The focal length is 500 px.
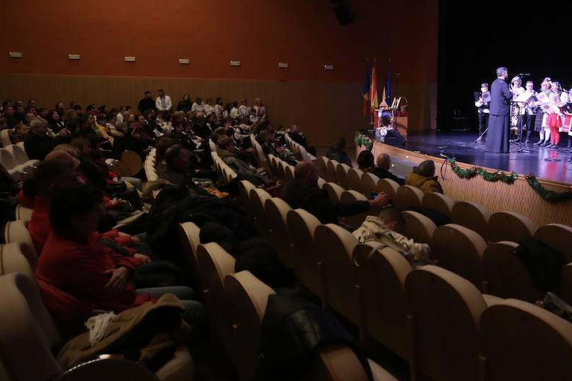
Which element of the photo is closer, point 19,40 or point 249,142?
point 249,142

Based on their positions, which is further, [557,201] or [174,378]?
[557,201]

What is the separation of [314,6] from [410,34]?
311 centimetres

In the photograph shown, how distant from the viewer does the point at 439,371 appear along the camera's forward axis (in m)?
2.19

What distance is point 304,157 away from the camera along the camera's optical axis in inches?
296

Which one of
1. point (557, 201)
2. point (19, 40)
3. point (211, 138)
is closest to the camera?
point (557, 201)

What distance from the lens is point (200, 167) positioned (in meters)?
6.79

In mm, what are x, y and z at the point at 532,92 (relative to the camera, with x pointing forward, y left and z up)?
(9985, -5229, 2081)

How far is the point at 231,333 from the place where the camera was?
6.89ft

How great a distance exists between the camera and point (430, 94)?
14513 millimetres

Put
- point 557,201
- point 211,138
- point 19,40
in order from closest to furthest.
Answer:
point 557,201 → point 211,138 → point 19,40

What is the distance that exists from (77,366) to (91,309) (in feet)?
1.89

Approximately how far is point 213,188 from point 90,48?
10377 mm

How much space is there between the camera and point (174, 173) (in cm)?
436

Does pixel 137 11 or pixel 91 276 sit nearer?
pixel 91 276

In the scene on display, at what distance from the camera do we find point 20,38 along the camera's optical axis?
1370 cm

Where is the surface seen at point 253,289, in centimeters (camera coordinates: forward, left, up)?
(175, 10, -33)

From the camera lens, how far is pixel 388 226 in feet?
9.65

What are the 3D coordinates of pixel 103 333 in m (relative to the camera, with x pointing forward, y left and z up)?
(2.04, 0.67, -0.53)

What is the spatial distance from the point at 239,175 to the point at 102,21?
10.8 m

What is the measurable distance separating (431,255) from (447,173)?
3969 millimetres

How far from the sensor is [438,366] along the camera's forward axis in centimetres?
219

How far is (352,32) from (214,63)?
428 centimetres
